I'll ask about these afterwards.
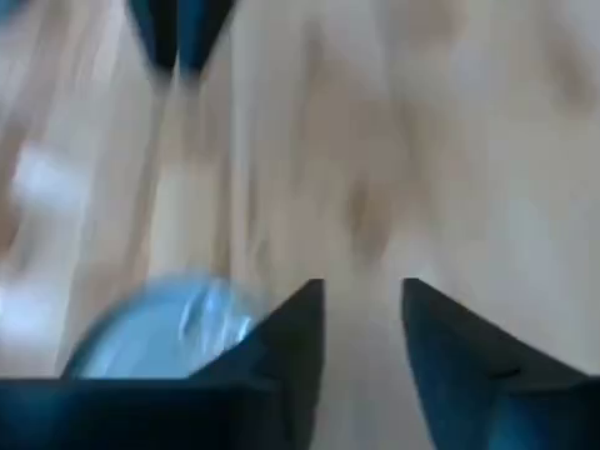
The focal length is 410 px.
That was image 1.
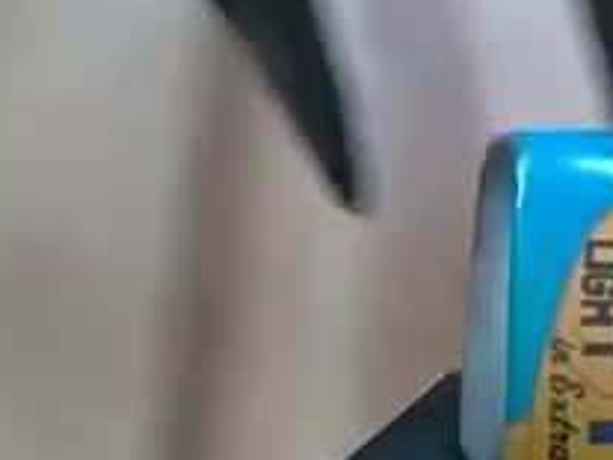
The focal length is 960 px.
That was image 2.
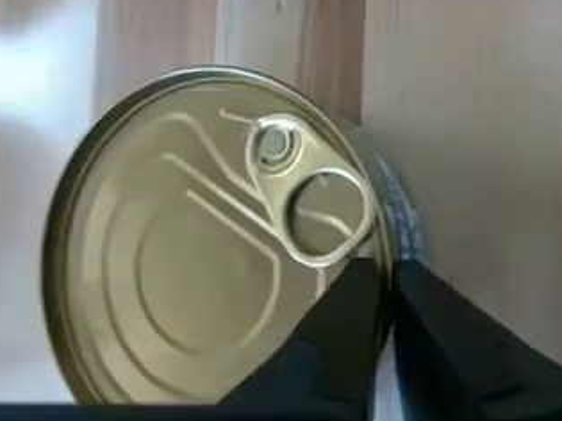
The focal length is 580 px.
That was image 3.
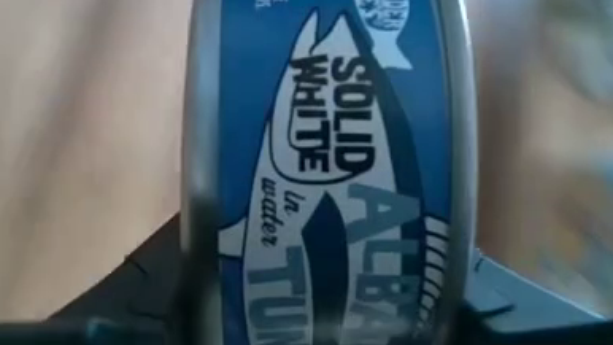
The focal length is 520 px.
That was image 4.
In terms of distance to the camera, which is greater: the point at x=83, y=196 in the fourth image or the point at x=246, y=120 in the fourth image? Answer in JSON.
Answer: {"answer": "point at x=83, y=196 in the fourth image"}
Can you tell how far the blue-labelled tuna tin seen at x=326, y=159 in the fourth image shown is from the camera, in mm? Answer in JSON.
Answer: {"answer_mm": 64}
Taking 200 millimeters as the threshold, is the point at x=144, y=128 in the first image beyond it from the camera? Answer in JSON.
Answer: {"answer": true}
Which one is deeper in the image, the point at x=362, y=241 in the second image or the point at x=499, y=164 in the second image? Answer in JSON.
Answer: {"answer": "point at x=362, y=241 in the second image"}
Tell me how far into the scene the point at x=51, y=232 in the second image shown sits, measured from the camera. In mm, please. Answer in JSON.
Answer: {"answer_mm": 243}
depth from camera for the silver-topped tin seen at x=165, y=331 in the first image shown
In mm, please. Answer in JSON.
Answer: {"answer_mm": 147}
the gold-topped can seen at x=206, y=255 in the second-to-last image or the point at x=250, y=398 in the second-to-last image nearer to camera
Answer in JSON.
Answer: {"answer": "point at x=250, y=398 in the second-to-last image"}
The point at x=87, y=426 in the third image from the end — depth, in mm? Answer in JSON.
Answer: {"answer_mm": 219}
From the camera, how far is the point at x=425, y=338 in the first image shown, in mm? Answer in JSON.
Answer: {"answer_mm": 84}
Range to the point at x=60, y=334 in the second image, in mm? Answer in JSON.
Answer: {"answer_mm": 229}
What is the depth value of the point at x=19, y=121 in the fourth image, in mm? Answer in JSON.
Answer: {"answer_mm": 133}
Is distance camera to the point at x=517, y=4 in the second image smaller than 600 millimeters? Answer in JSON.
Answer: {"answer": true}
